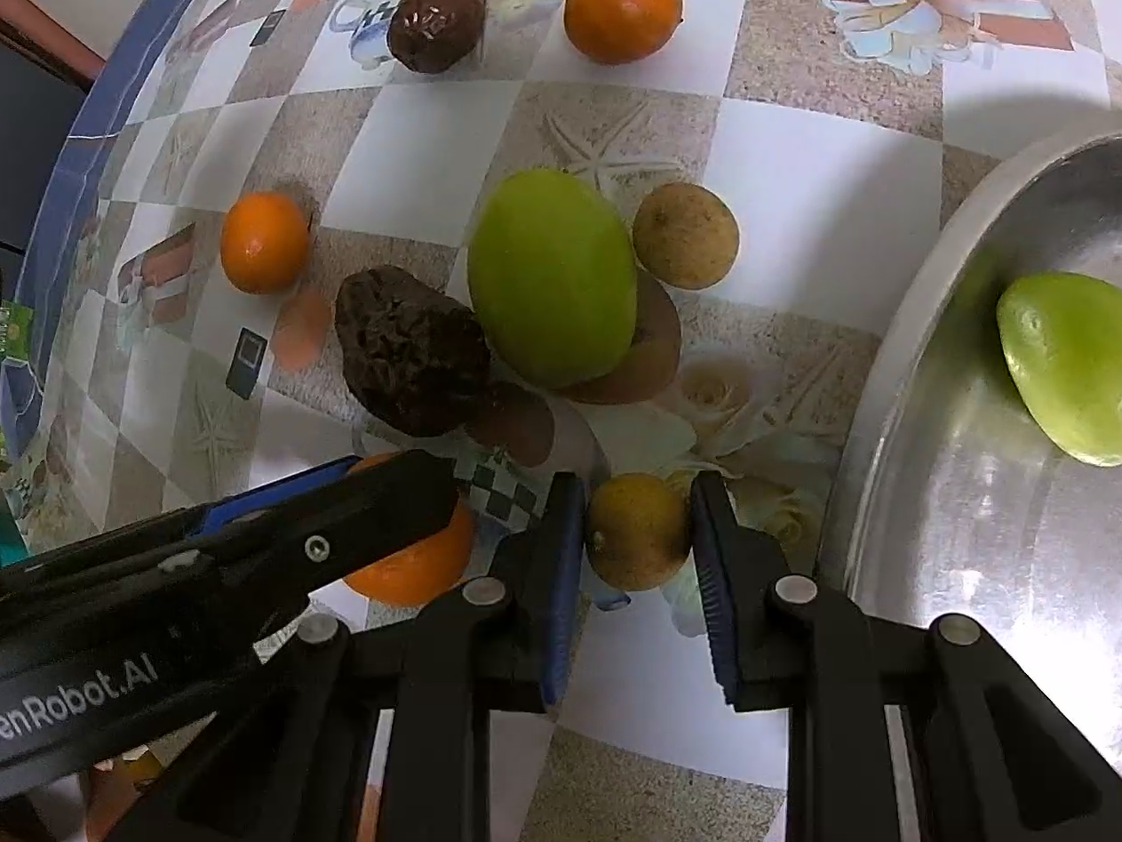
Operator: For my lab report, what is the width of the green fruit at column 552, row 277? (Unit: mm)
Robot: Approximately 37 mm.
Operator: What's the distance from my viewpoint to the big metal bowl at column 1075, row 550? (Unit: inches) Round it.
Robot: Approximately 4 in.
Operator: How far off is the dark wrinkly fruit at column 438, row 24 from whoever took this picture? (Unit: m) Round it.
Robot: Approximately 0.15 m.
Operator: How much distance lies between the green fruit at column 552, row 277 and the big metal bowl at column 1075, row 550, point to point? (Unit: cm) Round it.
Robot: Approximately 15 cm.
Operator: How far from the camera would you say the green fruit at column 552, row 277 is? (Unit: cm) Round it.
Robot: Approximately 11 cm.
